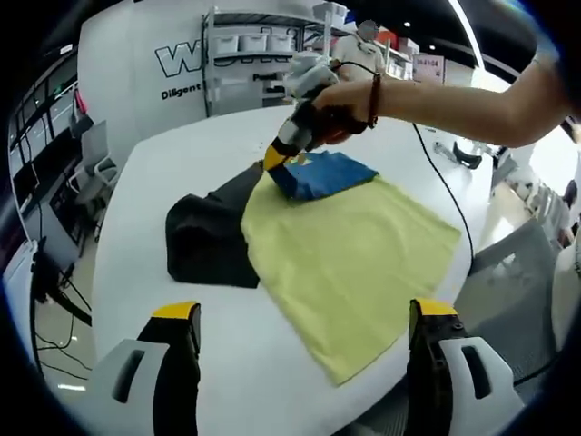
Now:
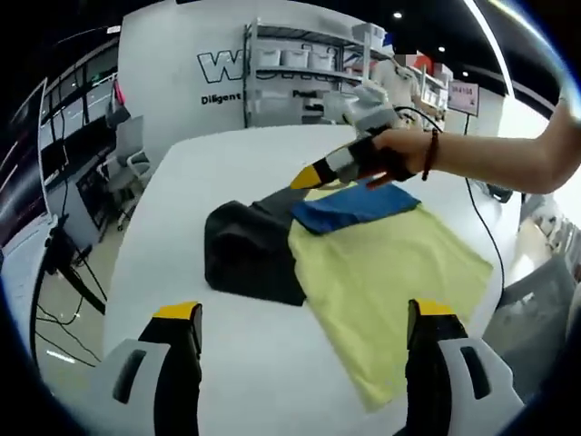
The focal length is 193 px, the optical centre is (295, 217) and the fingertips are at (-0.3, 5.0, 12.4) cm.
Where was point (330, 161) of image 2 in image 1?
[281, 135]
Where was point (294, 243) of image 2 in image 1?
[247, 227]
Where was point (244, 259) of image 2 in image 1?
[197, 249]
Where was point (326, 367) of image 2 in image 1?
[284, 345]
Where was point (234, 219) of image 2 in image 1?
[190, 211]
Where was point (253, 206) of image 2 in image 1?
[209, 197]
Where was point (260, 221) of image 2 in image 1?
[213, 210]
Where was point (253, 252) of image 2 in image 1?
[207, 240]
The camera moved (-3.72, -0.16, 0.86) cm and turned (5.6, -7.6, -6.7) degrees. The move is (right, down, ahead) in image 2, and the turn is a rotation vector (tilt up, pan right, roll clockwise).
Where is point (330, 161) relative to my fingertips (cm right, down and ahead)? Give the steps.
Same point in image 1: (281, 135)
Lens distortion: too large to triangulate
Estimated depth ≈ 24.3 cm
Right of the camera ≈ 4.7 cm
Down from the camera ≈ -7.4 cm
From the fingertips = (right, down, depth) − fingertips = (4.7, -7.4, 24.3) − (-0.3, 5.0, 12.4) = (5.0, -12.4, 11.9) cm
Is that point where the fingertips would close? no
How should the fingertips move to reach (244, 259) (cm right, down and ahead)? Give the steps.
Same point in image 1: (197, 249)
Lens distortion: too large to triangulate
Estimated depth ≈ 25.5 cm
Right of the camera ≈ -7.0 cm
Down from the camera ≈ 5.8 cm
From the fingertips = (right, down, depth) − fingertips = (-7.0, 5.8, 25.5) − (-0.3, 5.0, 12.4) = (-6.7, 0.8, 13.1) cm
Is that point where the fingertips would close? no
